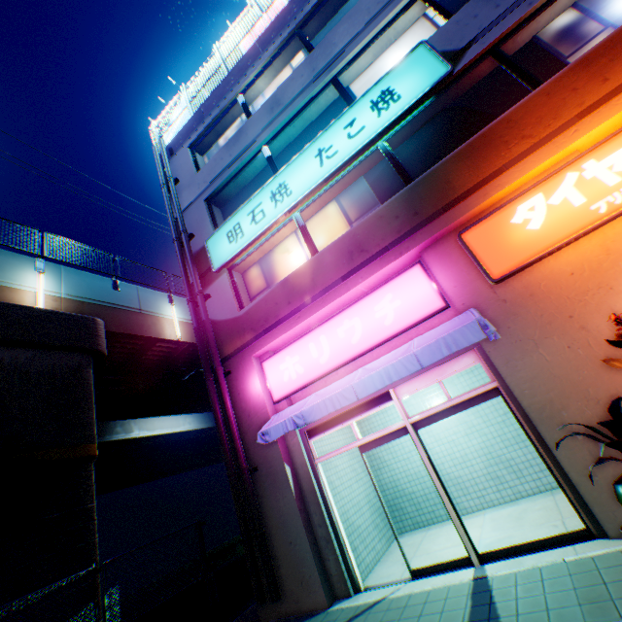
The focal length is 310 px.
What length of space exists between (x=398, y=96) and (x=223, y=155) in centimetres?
613

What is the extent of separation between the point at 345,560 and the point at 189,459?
3219 cm

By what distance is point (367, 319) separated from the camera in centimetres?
677

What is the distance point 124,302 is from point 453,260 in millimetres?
12390

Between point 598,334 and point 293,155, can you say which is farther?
point 293,155

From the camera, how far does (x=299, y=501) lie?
6809mm

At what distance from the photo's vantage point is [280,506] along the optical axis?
22.6ft

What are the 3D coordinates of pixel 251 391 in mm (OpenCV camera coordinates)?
(-1533, 2056, 7977)

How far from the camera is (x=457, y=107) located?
7.27 metres

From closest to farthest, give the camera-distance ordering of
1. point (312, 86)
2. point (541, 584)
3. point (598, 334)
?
point (541, 584) → point (598, 334) → point (312, 86)

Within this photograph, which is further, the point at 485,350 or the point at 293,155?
the point at 293,155

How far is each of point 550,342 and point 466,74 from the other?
595 centimetres

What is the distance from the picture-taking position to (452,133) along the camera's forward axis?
23.6ft

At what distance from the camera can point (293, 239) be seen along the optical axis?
909 centimetres

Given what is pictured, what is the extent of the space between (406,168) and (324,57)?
4.53m

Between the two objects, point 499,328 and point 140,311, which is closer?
point 499,328

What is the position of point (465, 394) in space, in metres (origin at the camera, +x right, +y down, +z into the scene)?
(2.89, 1.56, 5.84)

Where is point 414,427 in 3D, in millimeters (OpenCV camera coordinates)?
(2062, 2314, 6195)

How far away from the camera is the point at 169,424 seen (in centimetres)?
2133

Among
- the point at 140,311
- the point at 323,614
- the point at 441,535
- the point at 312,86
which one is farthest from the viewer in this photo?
the point at 140,311

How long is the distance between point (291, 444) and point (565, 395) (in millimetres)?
5448

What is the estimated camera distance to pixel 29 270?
411 inches

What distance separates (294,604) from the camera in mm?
6281
